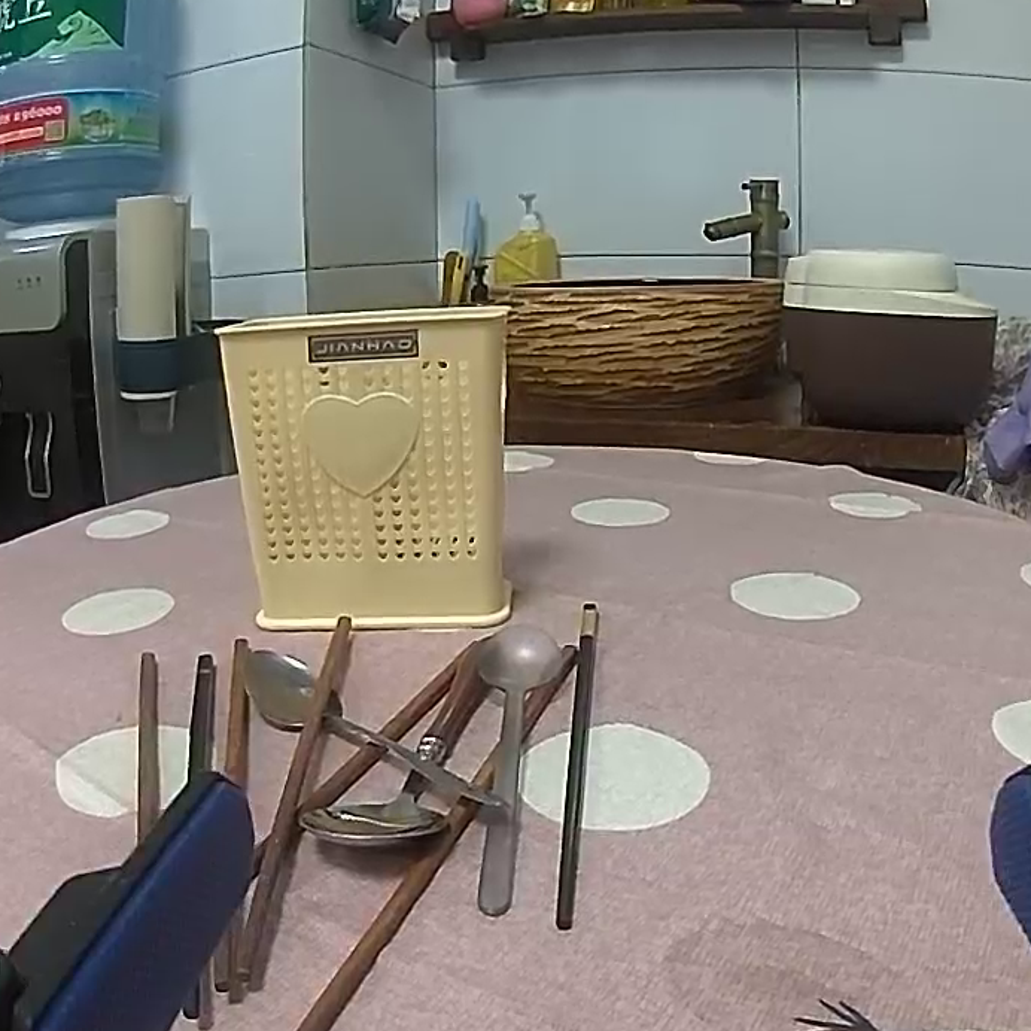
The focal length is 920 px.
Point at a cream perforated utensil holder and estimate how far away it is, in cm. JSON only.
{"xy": [368, 420], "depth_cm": 41.9}
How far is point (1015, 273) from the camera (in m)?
1.268
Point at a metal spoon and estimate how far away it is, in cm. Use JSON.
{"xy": [517, 656], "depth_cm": 37.8}
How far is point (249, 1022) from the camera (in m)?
0.195
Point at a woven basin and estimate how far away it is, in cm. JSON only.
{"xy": [575, 340], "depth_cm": 101.5}
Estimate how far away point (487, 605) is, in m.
0.456
